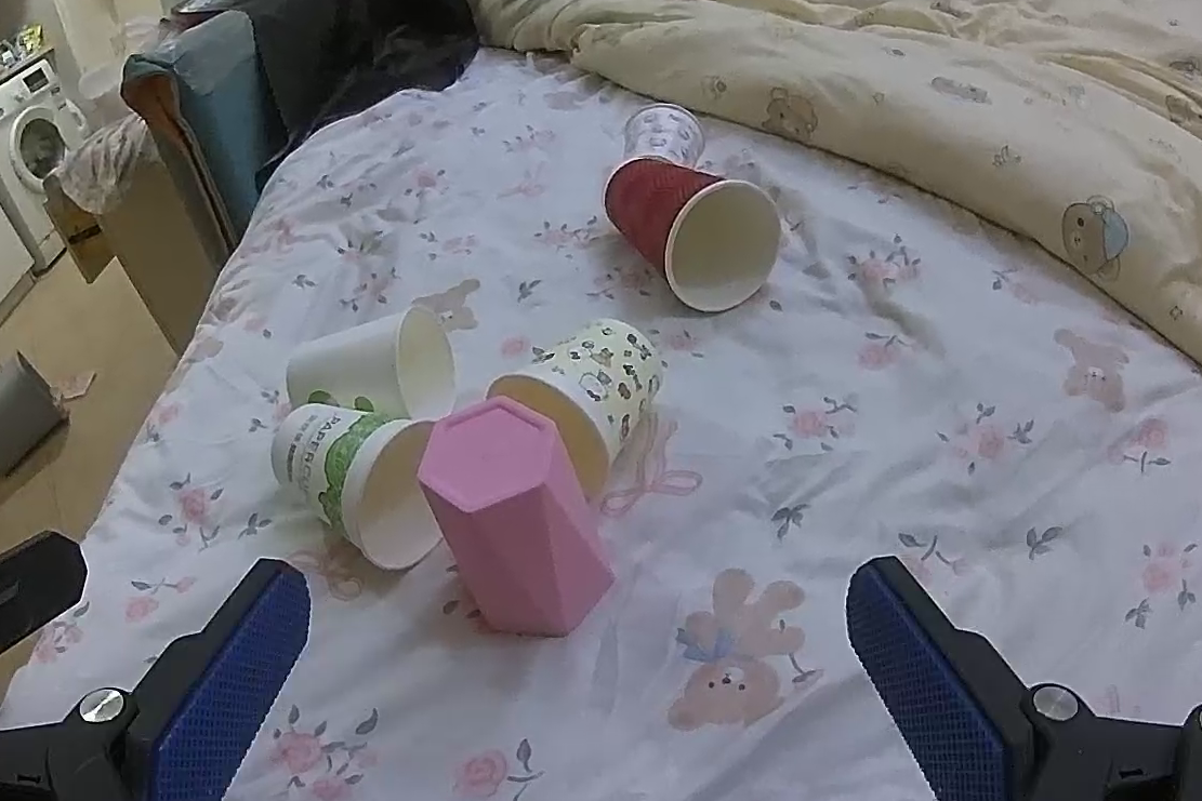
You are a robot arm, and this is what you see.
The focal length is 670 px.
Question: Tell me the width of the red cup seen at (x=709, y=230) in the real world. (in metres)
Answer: About 0.077 metres.

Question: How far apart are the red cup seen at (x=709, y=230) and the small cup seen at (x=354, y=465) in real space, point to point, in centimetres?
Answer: About 25.2 centimetres.

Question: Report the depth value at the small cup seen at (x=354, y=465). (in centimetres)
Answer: About 28.0 centimetres.

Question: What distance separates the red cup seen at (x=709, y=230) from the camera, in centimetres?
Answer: About 40.1 centimetres.

